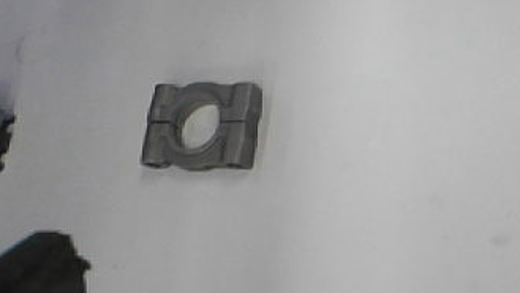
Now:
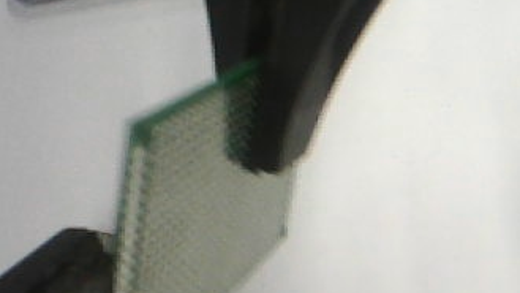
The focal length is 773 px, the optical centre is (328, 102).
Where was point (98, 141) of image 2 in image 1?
[181, 1]
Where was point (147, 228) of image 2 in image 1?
moved
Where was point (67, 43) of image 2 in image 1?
out of view
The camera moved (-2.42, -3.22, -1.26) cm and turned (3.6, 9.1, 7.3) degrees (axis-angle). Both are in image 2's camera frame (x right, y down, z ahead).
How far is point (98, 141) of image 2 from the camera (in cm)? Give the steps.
In image 1: (181, 1)
Lens distortion: small
With the camera's turn undone = (181, 1) rotated by (-3.6, -9.1, -7.3) degrees = (41, 75)
Disparity in y = 75 - 141 = -66 px
Pixels from centre = 75 - 102 = -27 px
Depth = (focal length * move down - pixels from centre * move ahead) / disparity = (773 * (-3.22) - (-27) * (-1.26)) / (-66) = (-2489.06 - 34.02) / (-66) = -2523.08 / (-66) = 38.2 cm
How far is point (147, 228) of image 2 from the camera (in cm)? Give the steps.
In image 1: it moved, so can't triangulate
Depth by eye: about 13.6 cm
